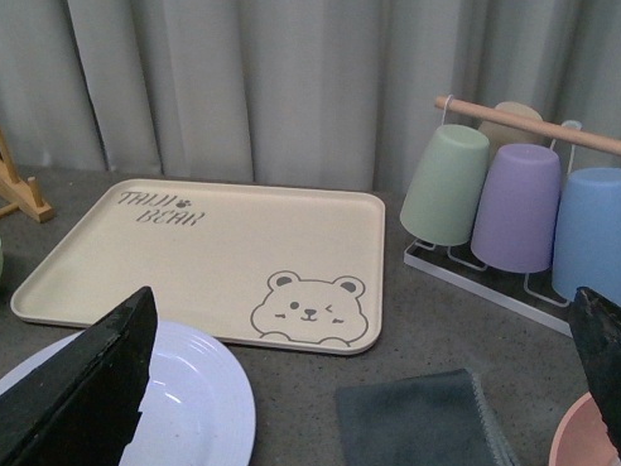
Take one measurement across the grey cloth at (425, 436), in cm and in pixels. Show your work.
Real size ≈ 11.9 cm
Endpoints: (344, 449), (496, 425)
Size in the image = √((496 - 344)² + (449 - 425)²) = 154 px
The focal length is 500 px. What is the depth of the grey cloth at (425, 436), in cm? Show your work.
Depth = focal length × real size / size in the image = 500 × 11.9 / 154 = 38.6 cm
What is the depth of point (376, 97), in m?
0.664
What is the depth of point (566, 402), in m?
0.416
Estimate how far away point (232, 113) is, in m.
0.687
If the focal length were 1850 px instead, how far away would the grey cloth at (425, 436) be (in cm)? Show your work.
Depth = focal length × real size / size in the image = 1850 × 11.9 / 154 = 143.0 cm
